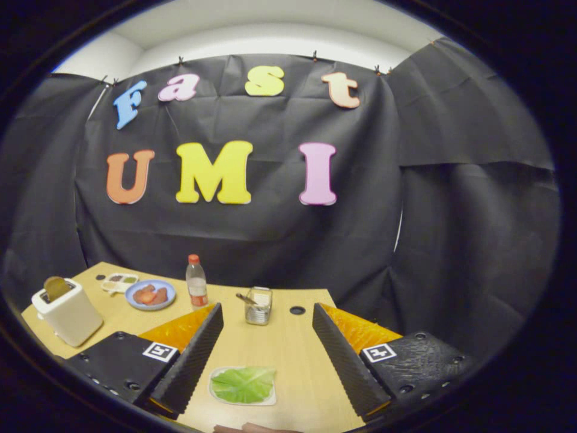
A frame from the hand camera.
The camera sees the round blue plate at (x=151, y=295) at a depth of 499 millimetres.
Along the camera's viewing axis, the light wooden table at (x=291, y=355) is 367 millimetres out.
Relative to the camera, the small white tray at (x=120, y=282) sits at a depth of 520 millimetres.
